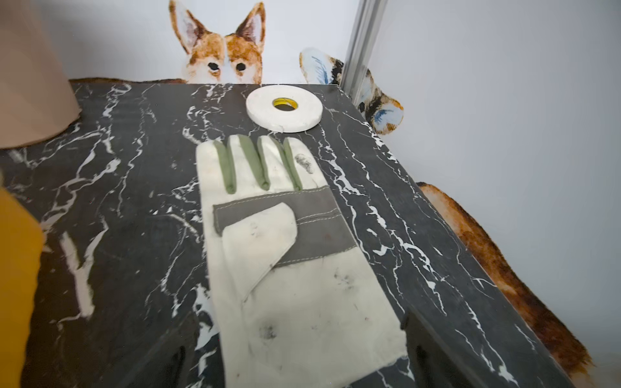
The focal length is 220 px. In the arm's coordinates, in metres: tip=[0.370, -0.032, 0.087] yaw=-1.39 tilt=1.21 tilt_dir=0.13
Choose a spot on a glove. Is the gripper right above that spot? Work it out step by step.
Glove: at (307, 319)
Where the gripper would land: (289, 352)
Offset right in the image ≈ 0.013 m
Offset up in the image ≈ 0.020 m
Image right, in the arm's axes = (cos(yaw), sin(yaw)) = (cos(-1.39), sin(-1.39)) = (0.180, -0.984)
Image up, in the arm's axes = (-sin(yaw), cos(yaw)) = (0.984, 0.180)
Move = offset right · image right + offset up · image up = 0.013 · (0.180, -0.984) + 0.020 · (0.984, 0.180) = (0.022, -0.009) m
Target = tip + move = (0.370, -0.032) + (0.022, -0.009) = (0.392, -0.041) m
Distance to move = √(0.022² + (-0.009)²) = 0.024 m
Lined up (within 0.02 m)? 0.024 ≥ 0.02, so no
